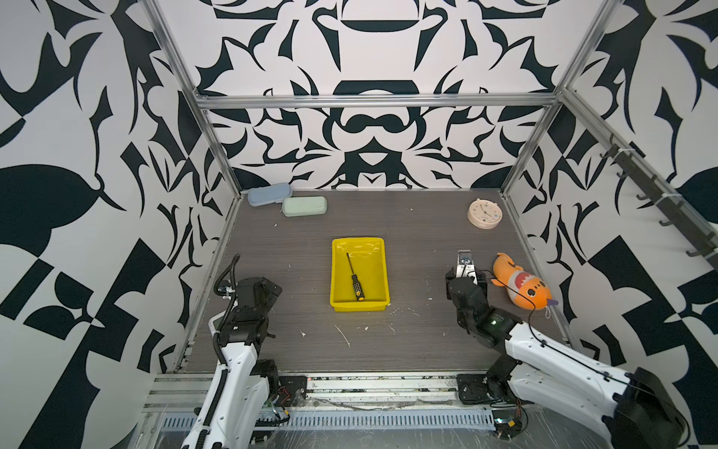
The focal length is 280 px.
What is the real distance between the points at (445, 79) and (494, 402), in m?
0.94
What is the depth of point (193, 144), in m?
0.99
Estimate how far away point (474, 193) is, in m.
1.26
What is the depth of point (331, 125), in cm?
104.7
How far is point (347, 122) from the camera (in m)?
1.04
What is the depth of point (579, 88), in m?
0.89
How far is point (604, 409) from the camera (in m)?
0.45
